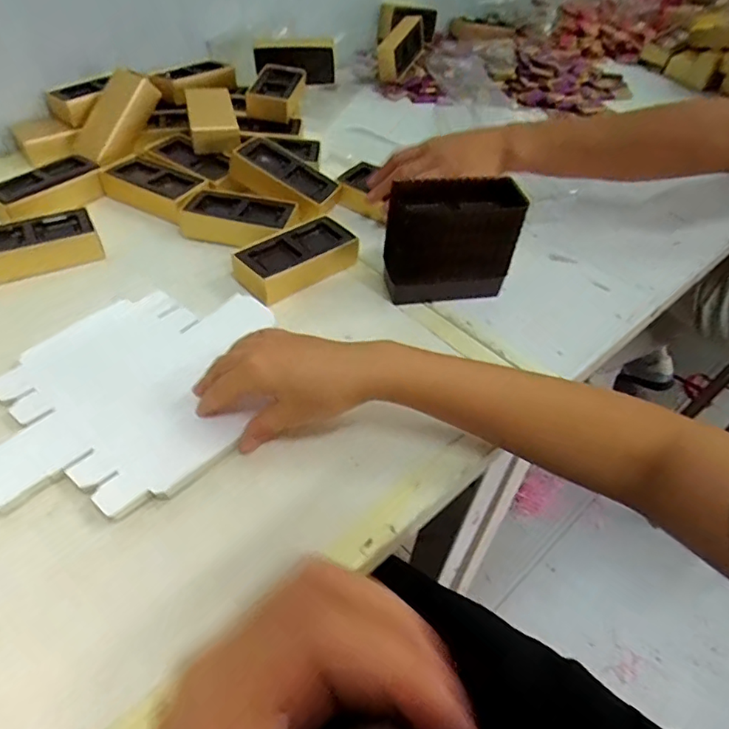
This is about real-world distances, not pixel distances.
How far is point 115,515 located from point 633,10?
155.2cm

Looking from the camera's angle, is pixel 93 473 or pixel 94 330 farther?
pixel 94 330

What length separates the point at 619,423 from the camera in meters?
0.33

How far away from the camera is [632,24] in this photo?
1.25m

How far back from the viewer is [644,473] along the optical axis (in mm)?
328

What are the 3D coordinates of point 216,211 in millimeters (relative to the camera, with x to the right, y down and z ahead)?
(-159, -163, 573)

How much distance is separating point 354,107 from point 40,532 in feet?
2.51

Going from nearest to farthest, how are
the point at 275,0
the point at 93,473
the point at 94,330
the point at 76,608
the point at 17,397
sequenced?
the point at 76,608, the point at 93,473, the point at 17,397, the point at 94,330, the point at 275,0

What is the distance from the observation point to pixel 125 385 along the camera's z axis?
0.42 metres

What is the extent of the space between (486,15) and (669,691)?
1351 mm

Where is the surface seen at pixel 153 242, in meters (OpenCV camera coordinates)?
(-0.224, -0.129, 0.570)

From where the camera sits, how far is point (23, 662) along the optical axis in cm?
29.3

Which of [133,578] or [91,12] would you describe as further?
[91,12]

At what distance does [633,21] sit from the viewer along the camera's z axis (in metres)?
1.25

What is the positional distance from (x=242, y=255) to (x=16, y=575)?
31.1cm

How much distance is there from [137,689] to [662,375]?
4.762 ft

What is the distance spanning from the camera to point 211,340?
460 mm

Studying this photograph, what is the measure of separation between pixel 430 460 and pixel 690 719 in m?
0.93

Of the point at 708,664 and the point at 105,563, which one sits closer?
the point at 105,563

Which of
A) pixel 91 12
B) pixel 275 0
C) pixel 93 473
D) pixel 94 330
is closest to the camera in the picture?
pixel 93 473

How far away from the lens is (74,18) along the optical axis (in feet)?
2.48

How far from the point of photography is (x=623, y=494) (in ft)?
1.15

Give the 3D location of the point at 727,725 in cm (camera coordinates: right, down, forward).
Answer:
(62.4, 62.0, 91.9)
